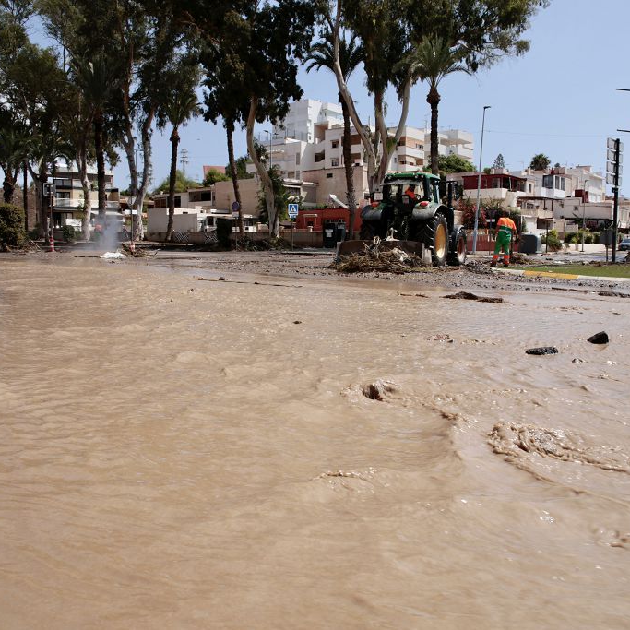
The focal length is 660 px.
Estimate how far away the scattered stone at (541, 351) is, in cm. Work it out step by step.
Edges: (525, 352), (558, 349)
Actual span ≈ 31.0 cm
Span in pixels = √((558 - 525)² + (352 - 349)²) = 33 px
Distance = focal length × actual span / span in pixels = 660 × 31.0 / 33 = 620.0 cm
